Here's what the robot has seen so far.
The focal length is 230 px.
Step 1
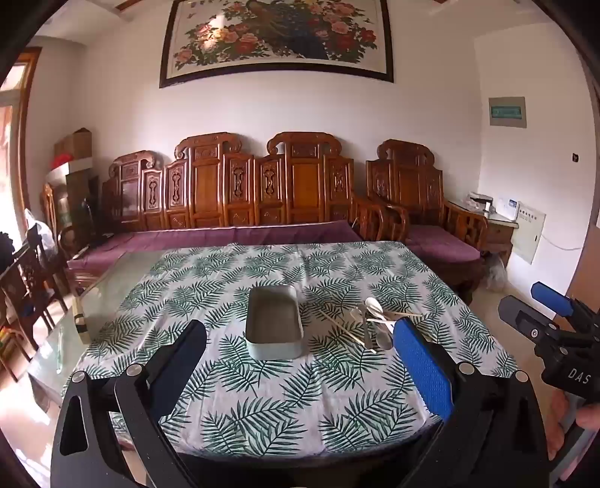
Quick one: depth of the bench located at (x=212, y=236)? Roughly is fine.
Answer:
138 cm
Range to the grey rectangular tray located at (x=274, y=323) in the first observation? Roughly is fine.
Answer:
55 cm
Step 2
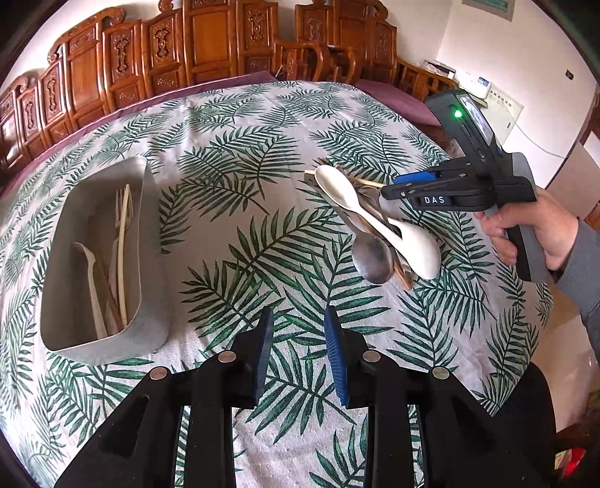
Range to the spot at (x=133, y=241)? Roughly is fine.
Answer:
20 cm
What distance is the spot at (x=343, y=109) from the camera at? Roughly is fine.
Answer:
43 cm
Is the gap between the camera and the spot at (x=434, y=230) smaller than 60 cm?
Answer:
yes
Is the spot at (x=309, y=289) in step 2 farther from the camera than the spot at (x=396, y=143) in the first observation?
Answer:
no
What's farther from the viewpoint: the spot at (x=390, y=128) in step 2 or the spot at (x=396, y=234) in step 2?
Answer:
the spot at (x=390, y=128) in step 2
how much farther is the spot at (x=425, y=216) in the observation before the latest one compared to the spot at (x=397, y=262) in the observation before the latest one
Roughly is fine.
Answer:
78 cm
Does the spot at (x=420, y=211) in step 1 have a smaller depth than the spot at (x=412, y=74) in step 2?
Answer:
no
